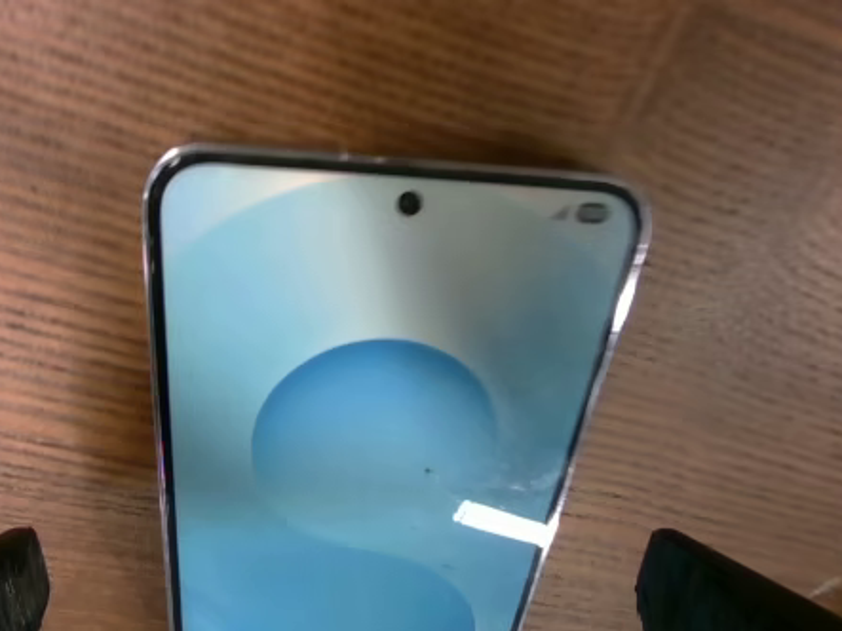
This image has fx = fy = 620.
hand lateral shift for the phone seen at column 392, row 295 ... 0.7 centimeters right
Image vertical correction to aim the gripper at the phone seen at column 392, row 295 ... up
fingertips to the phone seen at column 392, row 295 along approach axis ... 1.4 centimeters
